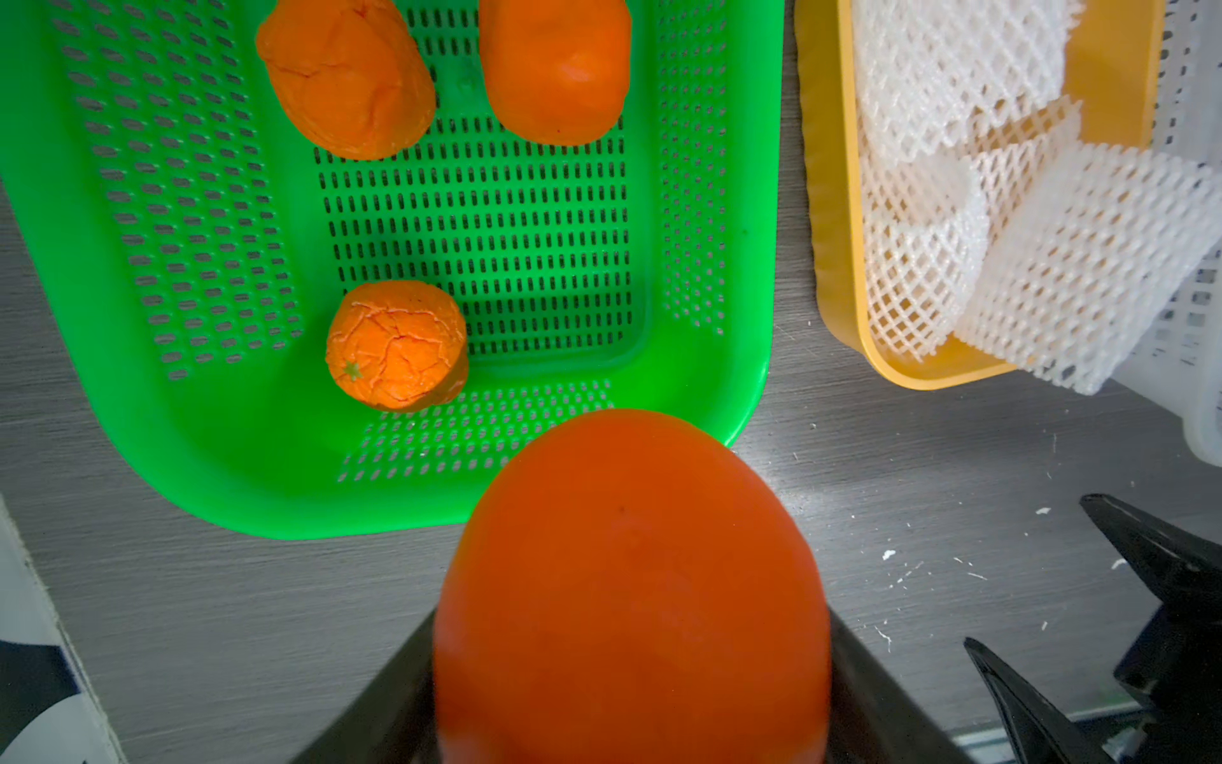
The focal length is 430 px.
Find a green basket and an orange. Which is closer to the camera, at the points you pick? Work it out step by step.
Green basket: at (205, 232), depth ≈ 19.2 cm
Orange: at (562, 614), depth ≈ 5.6 cm
Comparison: 5.6 < 19.2
Closer: orange
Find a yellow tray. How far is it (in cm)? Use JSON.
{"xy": [1114, 49], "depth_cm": 21.0}
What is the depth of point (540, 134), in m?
0.20
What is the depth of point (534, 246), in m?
0.25
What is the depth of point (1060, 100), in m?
0.21
